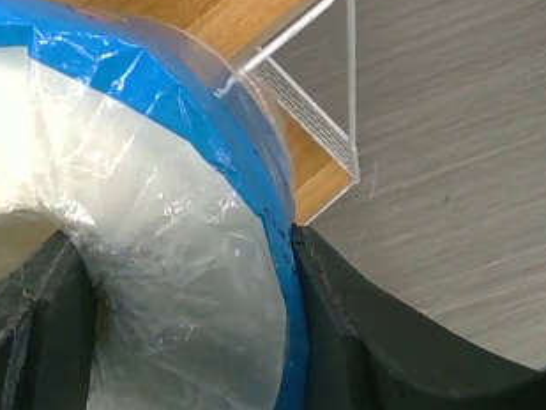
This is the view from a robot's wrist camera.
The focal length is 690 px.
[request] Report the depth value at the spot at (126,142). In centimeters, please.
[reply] 11.4 centimeters.
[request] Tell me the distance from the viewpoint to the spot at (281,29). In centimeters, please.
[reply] 26.6 centimeters.
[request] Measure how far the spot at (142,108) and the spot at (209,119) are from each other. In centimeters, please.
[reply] 1.1 centimeters.
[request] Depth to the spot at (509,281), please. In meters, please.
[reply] 0.470 meters.
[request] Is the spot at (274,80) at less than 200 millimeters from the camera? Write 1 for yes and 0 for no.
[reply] 0
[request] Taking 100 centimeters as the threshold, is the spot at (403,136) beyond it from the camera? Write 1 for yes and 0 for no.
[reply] 0
